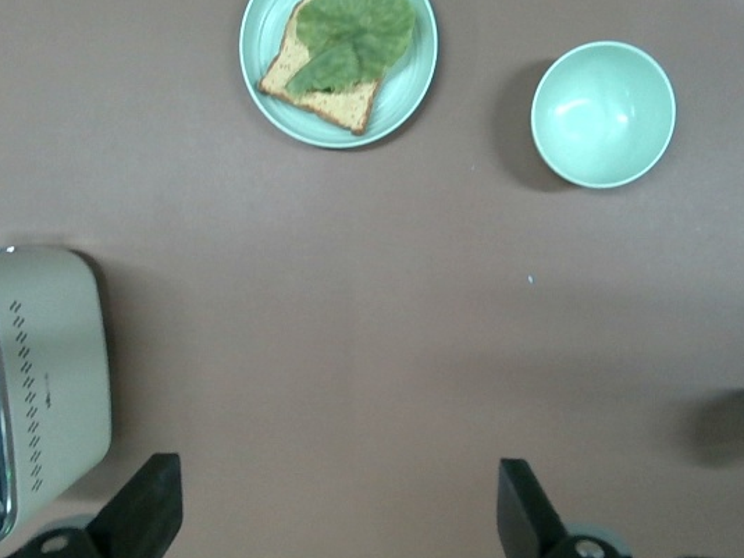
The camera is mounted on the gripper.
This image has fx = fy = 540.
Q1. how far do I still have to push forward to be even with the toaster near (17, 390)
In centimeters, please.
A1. 28

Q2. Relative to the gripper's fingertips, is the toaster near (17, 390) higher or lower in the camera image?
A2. higher

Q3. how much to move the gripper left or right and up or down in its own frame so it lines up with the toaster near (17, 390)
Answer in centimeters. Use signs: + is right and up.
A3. [-29, -5]

